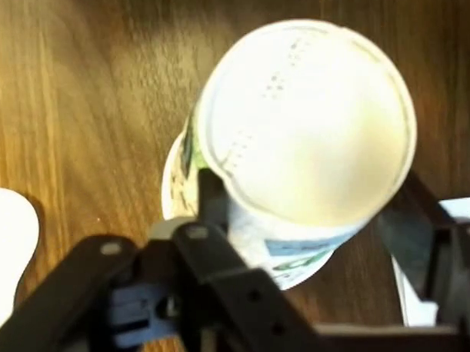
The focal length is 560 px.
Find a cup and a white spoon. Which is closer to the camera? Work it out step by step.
Cup: at (300, 125), depth ≈ 15.8 cm
White spoon: at (2, 211), depth ≈ 29.9 cm
Compare the depths: 15.8 < 29.9
Answer: cup
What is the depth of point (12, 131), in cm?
30.4
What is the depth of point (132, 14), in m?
0.292
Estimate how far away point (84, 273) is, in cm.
10.9
